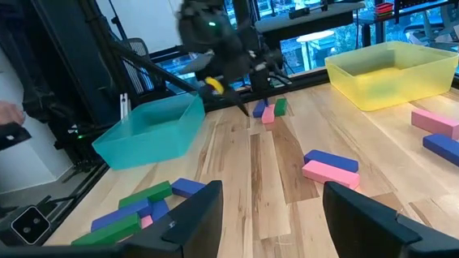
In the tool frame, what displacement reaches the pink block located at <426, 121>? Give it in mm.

right 246; down 47; forward 286

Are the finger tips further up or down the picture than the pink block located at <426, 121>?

down

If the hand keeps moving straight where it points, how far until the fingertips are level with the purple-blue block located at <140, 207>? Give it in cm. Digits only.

20.5

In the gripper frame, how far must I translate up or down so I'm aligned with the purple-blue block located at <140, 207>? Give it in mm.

down 145

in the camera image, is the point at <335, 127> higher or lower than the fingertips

higher

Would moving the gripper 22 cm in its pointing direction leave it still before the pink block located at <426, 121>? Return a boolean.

true

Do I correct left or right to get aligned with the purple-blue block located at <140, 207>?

left

